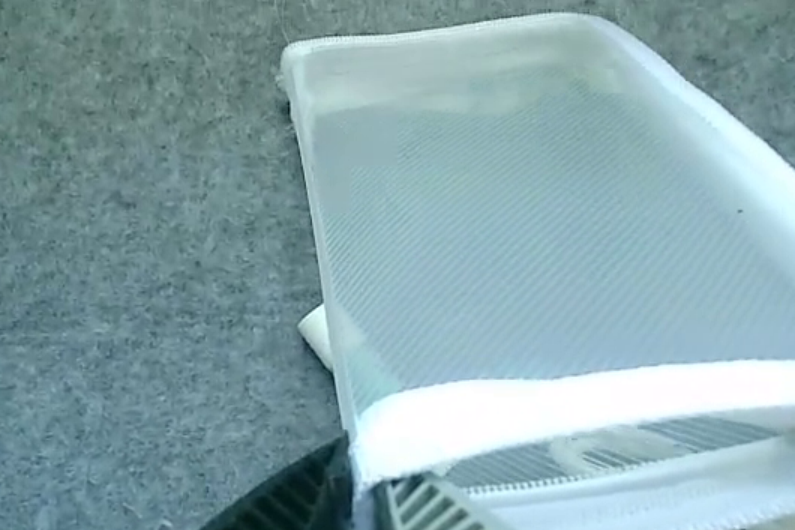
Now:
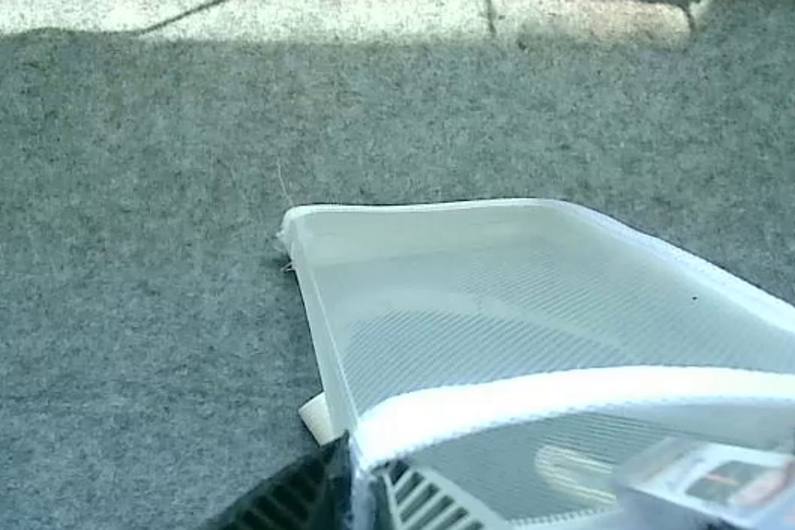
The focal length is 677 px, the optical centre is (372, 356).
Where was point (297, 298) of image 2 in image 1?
[289, 200]
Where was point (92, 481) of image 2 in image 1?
[79, 416]
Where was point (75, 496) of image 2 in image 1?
[63, 432]
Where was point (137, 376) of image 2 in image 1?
[118, 299]
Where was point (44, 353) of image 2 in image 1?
[14, 280]
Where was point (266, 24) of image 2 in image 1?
out of view
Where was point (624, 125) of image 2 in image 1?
out of view
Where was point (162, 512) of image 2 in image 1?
[158, 445]
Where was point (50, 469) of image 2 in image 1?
[33, 405]
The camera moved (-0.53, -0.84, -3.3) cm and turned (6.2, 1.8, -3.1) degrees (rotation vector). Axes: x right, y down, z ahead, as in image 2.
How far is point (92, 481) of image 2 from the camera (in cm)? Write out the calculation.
Match in image 1: (79, 416)
Lens distortion: small
Without the rotation = (79, 416) rotated by (-6.2, -1.8, 3.1) degrees = (44, 475)
Parallax in x = 44 − 92 = -48 px
Pixels from centre = 44 − 372 = -328 px
Depth = (focal length × move right − pixels from centre × move ahead) ÷ parallax = (677 × (-0.53) − (-328) × (-3.3)) ÷ (-48) = (-358.81 − 1082.4) ÷ (-48) = -1441.21 ÷ (-48) = 30.0 cm
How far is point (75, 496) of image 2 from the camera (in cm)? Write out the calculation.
Match in image 1: (63, 432)
Lens distortion: small
Without the rotation = (63, 432) rotated by (-6.2, -1.8, 3.1) degrees = (26, 491)
Parallax in x = 26 − 75 = -49 px
Pixels from centre = 26 − 372 = -346 px
Depth = (focal length × move right − pixels from centre × move ahead) ÷ parallax = (677 × (-0.53) − (-346) × (-3.3)) ÷ (-49) = (-358.81 − 1141.8) ÷ (-49) = -1500.61 ÷ (-49) = 30.6 cm
